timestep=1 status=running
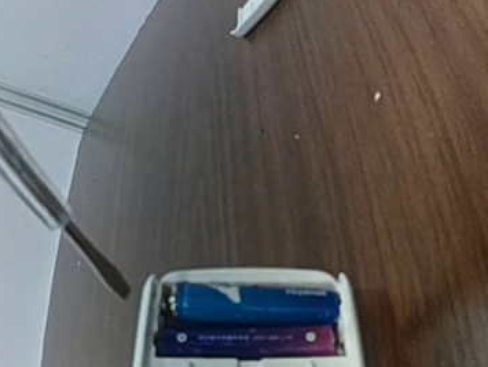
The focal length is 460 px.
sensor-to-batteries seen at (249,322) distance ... 108 mm
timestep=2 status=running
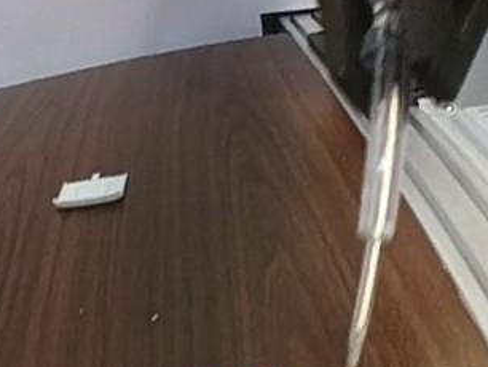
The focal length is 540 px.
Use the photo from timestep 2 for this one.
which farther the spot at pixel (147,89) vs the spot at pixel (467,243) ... the spot at pixel (147,89)
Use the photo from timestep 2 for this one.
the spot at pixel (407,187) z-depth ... 333 mm
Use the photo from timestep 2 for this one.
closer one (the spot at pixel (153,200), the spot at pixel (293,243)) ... the spot at pixel (293,243)
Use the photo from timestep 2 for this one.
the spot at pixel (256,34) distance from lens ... 682 mm
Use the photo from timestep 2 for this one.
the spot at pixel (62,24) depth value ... 642 mm
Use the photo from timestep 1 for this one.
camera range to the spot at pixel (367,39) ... 165 mm
